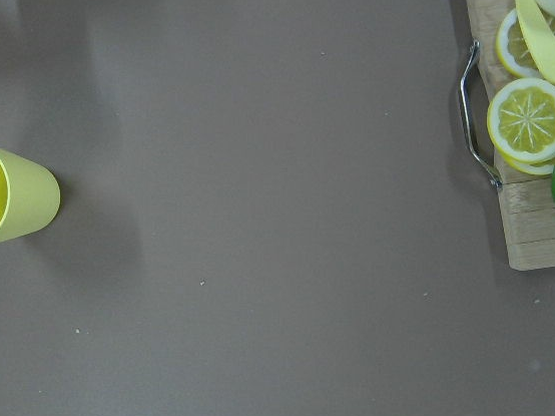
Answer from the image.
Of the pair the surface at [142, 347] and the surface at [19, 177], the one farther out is the surface at [142, 347].
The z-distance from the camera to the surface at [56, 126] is 15 in.
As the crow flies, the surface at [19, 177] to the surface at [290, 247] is 8 in.
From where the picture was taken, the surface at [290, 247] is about 15 in away.
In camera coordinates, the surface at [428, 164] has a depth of 14 in.
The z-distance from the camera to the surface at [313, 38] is 15 in.
